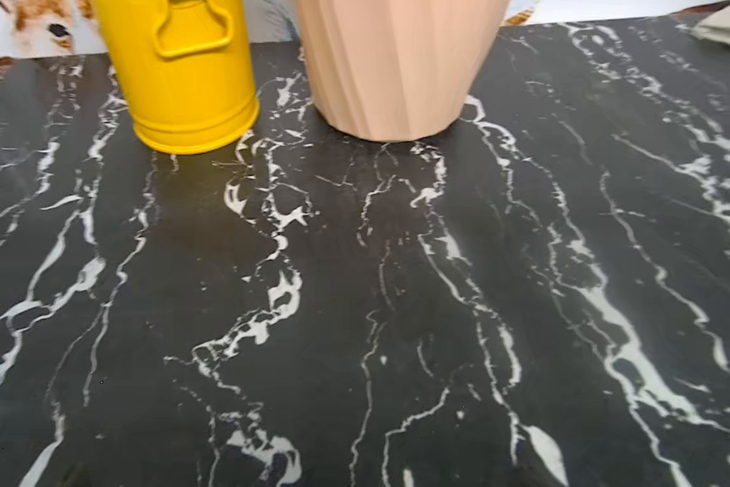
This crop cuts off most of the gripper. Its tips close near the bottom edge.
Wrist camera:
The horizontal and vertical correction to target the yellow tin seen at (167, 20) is 7 cm to the left and 8 cm up.
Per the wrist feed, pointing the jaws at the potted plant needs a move up.
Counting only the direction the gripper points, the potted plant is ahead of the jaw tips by 17 cm.
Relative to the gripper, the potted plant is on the right.
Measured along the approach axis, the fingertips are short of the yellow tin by 20 cm.
